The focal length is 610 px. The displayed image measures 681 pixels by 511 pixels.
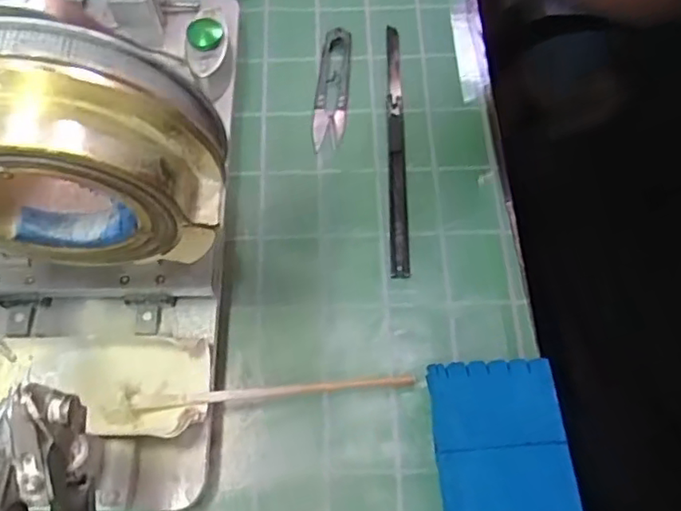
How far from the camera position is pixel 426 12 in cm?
45.8

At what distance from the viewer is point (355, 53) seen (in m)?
0.442

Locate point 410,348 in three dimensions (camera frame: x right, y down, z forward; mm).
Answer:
(41, 54, 358)

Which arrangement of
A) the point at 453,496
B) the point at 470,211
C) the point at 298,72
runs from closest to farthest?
the point at 453,496, the point at 470,211, the point at 298,72

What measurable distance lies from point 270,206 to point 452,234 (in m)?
0.118

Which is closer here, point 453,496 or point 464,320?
point 453,496

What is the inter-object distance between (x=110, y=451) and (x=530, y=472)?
0.210 metres

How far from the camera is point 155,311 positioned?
34.3 cm

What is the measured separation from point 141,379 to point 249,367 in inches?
2.36

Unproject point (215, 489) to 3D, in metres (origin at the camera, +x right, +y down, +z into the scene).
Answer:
(-0.067, 0.125, 0.326)

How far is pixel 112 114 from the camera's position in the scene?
205 mm

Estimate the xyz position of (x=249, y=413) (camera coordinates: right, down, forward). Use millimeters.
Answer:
(-51, 88, 341)

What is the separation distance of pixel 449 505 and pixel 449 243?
15.7cm

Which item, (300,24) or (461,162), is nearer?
(461,162)

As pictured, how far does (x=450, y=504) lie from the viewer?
29.9 centimetres

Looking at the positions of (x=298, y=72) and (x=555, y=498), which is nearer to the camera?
(x=555, y=498)

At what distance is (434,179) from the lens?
0.404 metres

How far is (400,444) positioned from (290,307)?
0.101m

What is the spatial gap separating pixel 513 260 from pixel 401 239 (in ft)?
0.231

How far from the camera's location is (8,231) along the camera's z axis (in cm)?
24.7

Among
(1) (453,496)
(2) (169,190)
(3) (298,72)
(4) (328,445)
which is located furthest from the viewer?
(3) (298,72)

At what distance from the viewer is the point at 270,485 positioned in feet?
1.078

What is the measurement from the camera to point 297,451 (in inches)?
13.23
